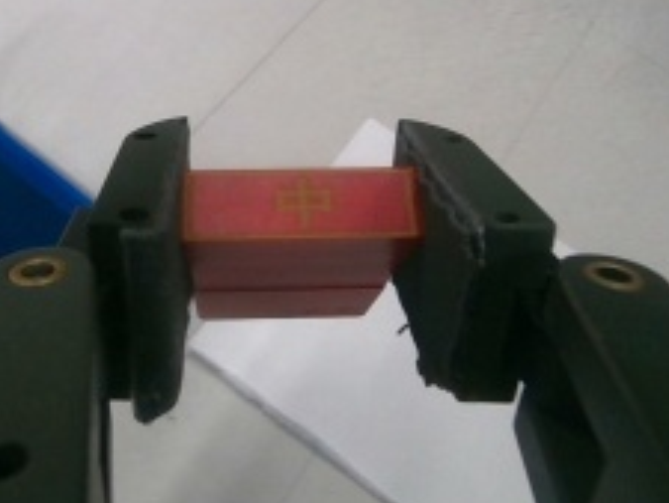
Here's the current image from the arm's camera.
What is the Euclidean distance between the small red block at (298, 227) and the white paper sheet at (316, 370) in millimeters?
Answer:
103
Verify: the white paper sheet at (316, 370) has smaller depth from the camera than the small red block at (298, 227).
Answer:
no
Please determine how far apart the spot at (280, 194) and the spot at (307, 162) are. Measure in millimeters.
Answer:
125
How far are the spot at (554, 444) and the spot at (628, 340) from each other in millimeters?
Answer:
17
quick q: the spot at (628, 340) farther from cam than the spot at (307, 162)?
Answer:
no
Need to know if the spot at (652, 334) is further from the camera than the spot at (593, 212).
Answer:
no
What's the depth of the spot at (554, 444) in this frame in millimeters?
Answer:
81
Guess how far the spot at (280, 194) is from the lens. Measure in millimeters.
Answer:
98
